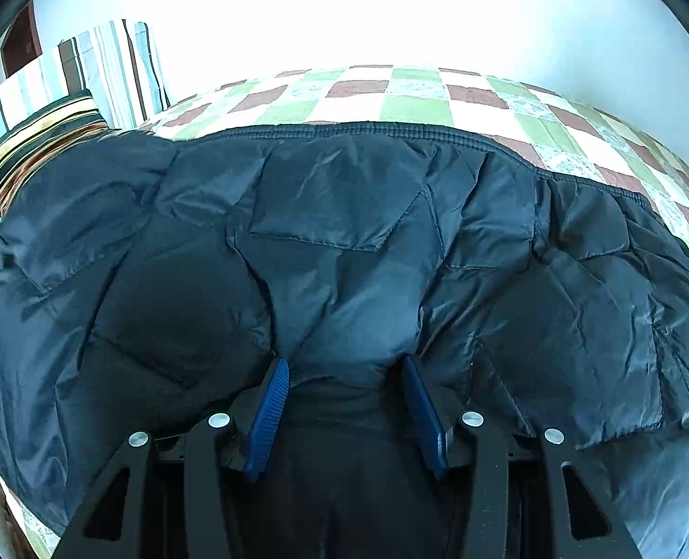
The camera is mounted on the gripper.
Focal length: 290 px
<question>Which lies at the greater depth: point <445, 426> or point <384, 351>?</question>
<answer>point <384, 351></answer>
<question>How far into the scene is point <350, 376>, counting from the camera in cm?</question>
<answer>11.3 cm</answer>
<question>Is point <206, 426> less than 5 cm away from where the picture was taken? True or false?</question>
<answer>false</answer>
<question>In three-dimensional space, how far apart are point <249, 165> and point <376, 177> in cm?</question>
<answer>8.4 cm</answer>
<question>What's the distance between point <384, 351> and point <571, 181> in cm?</question>
<answer>18.3 cm</answer>
<question>How far is point <249, 165> from me, looking through this camera in cm?</question>
<answer>16.8 cm</answer>
<question>Along the viewing direction, how far away is point <376, 177> in cm?</question>
<answer>14.2 cm</answer>
